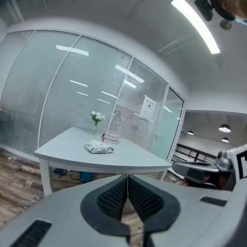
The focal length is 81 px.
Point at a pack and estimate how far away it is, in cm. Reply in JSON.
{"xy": [99, 148], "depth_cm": 51.0}
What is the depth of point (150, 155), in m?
0.87
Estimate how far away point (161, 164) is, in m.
0.66
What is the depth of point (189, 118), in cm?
413.3
